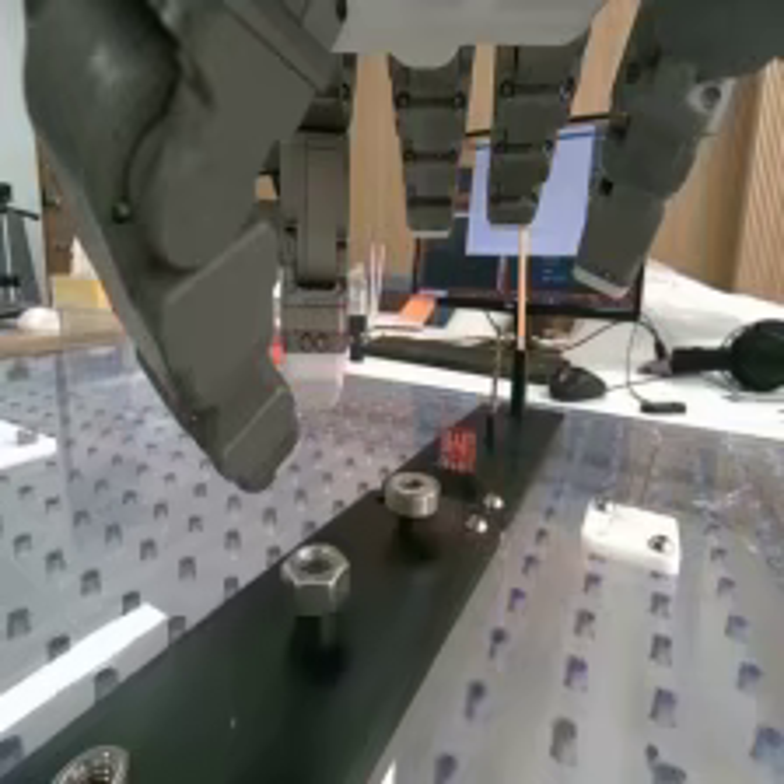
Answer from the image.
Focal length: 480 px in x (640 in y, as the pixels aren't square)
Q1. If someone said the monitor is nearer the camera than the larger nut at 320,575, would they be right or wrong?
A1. wrong

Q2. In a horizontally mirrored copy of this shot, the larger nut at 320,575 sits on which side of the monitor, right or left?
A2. right

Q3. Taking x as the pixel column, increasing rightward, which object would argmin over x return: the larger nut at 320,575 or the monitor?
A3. the larger nut

